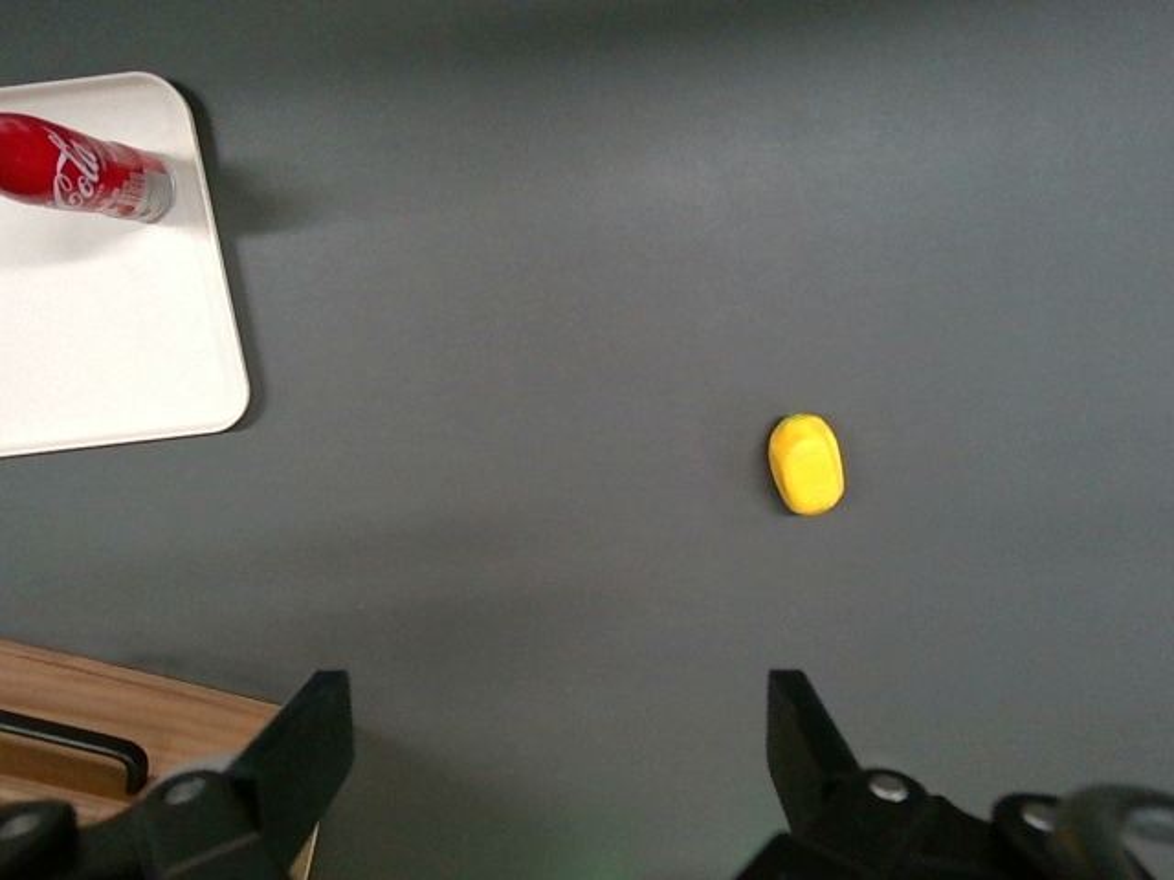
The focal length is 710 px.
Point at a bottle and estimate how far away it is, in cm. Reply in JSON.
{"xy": [55, 165], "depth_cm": 41.9}
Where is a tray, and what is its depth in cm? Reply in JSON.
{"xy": [120, 343], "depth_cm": 55.0}
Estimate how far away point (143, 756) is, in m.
0.497
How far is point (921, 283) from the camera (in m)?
0.546
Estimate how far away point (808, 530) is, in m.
0.584
